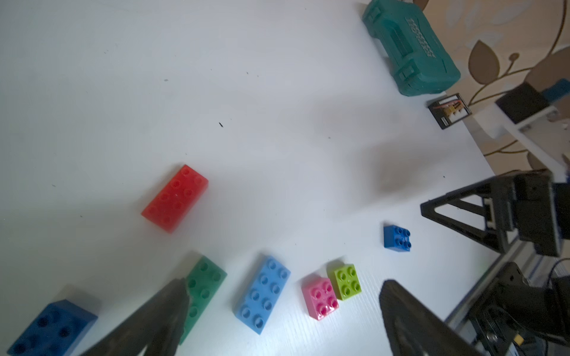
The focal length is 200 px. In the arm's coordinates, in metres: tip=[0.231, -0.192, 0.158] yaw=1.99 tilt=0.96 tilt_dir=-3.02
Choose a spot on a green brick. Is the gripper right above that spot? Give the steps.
Green brick: pixel (203, 286)
Going straight down, the gripper lands at: (234, 281)
Error right in the picture ≈ -0.032 m
Error up in the picture ≈ -0.002 m
Picture right, in the arm's axes = (cos(yaw), sin(yaw)) = (cos(1.99), sin(1.99)) = (-0.407, 0.913)
Picture up, in the arm's axes = (-sin(yaw), cos(yaw)) = (-0.913, -0.407)
Move = error right × picture right + error up × picture up = -0.032 × (-0.407, 0.913) + (-0.002) × (-0.913, -0.407) = (0.015, -0.028) m
New position = tip + move = (0.231, -0.192) + (0.015, -0.028) = (0.246, -0.220) m
Distance to move = √(0.015² + (-0.028)²) = 0.032 m
Lined up (within 0.02 m)? 0.032 ≥ 0.02, so no
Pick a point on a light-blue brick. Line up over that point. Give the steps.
Light-blue brick: pixel (262, 296)
Going straight down, the gripper lands at: (234, 281)
Error right in the picture ≈ 0.027 m
Error up in the picture ≈ -0.012 m
Picture right, in the arm's axes = (cos(yaw), sin(yaw)) = (cos(1.99), sin(1.99)) = (-0.407, 0.913)
Picture up, in the arm's axes = (-sin(yaw), cos(yaw)) = (-0.913, -0.407)
Move = error right × picture right + error up × picture up = 0.027 × (-0.407, 0.913) + (-0.012) × (-0.913, -0.407) = (0.000, 0.030) m
New position = tip + move = (0.231, -0.192) + (0.000, 0.030) = (0.231, -0.162) m
Distance to move = √(0.000² + 0.030²) = 0.030 m
Already lined up (within 0.02 m)? 0.030 ≥ 0.02, so no
